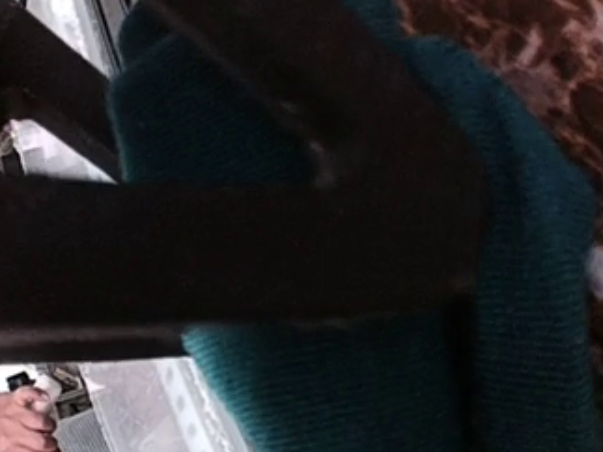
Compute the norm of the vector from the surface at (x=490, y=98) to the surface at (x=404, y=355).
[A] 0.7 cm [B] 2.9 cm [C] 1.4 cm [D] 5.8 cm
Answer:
[B] 2.9 cm
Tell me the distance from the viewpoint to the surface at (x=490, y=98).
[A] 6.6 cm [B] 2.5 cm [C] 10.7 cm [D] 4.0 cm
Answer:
[A] 6.6 cm
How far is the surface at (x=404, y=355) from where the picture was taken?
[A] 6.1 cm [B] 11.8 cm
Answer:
[A] 6.1 cm
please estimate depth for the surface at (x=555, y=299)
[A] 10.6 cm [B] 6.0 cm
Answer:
[B] 6.0 cm
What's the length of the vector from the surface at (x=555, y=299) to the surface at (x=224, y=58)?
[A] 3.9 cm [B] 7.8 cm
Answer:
[A] 3.9 cm
